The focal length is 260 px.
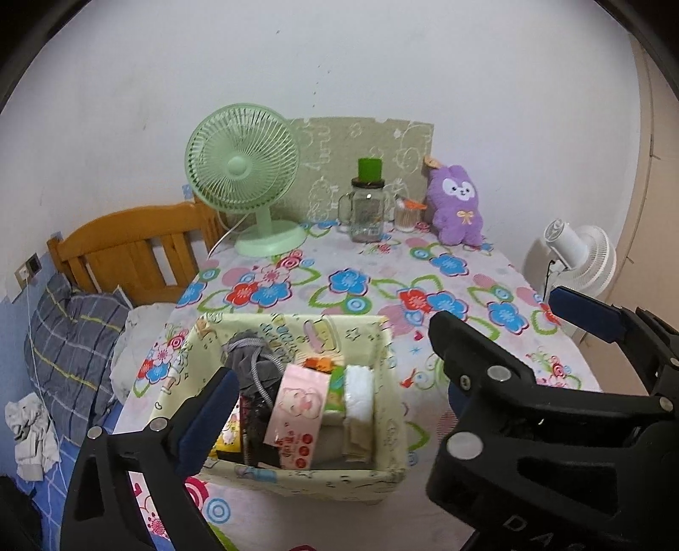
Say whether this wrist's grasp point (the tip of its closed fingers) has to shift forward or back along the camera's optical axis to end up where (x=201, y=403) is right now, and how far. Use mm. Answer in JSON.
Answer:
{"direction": "back", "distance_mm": 50}

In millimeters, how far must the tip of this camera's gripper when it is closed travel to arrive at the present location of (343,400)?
103

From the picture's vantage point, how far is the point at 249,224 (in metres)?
0.679

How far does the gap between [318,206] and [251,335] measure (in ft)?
1.693

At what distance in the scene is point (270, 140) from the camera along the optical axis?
373mm

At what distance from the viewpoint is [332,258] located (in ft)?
1.749

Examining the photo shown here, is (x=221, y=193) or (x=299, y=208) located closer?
(x=221, y=193)

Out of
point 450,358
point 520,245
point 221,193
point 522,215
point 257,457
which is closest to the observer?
point 450,358

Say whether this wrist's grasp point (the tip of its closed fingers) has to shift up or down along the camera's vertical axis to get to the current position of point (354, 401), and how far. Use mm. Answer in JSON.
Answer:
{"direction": "down", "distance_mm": 58}

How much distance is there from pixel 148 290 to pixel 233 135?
2.330ft

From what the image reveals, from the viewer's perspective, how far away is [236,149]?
36.4 centimetres

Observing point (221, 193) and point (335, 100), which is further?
point (335, 100)

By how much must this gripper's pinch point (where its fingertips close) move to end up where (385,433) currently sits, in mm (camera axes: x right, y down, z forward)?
(33, 70, 47)

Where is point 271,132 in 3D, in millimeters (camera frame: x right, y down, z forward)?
(-119, -276, 366)

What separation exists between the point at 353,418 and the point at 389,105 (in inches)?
25.89

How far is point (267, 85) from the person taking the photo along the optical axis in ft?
1.509

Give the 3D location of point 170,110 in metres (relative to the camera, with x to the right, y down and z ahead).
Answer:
(-0.460, -0.498, 0.449)

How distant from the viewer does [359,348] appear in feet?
0.863

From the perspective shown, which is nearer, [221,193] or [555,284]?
[221,193]

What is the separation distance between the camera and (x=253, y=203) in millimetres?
459

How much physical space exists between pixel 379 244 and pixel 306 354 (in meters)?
0.385

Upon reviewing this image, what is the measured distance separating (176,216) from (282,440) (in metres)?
0.694

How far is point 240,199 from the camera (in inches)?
16.96

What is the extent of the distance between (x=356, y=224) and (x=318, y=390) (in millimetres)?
428

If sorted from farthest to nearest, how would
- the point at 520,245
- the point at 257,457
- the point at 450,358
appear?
1. the point at 520,245
2. the point at 257,457
3. the point at 450,358

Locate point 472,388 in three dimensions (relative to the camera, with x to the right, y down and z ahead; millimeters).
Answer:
(38, 27, 66)

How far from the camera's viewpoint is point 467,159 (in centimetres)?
59.1
